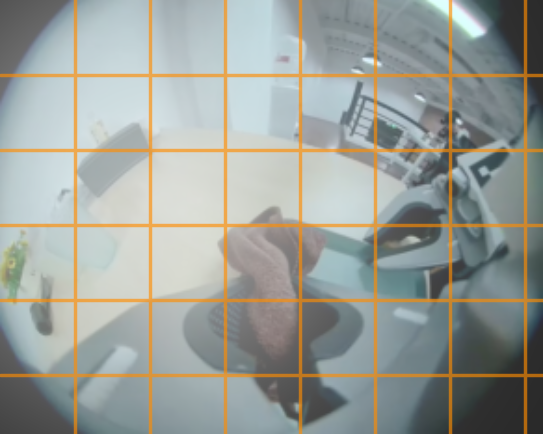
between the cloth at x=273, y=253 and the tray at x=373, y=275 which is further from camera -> tray
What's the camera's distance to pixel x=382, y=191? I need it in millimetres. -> 213
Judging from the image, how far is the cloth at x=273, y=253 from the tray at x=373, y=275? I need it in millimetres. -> 134
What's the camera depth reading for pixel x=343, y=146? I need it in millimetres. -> 2375
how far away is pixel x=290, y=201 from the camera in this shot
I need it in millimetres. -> 185
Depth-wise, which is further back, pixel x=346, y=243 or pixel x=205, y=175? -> pixel x=205, y=175
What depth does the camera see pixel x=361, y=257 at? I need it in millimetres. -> 136
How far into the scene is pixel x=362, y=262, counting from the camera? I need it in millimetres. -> 132
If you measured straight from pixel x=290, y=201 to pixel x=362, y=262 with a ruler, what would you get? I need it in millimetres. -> 126
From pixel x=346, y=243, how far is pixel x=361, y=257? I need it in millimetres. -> 28
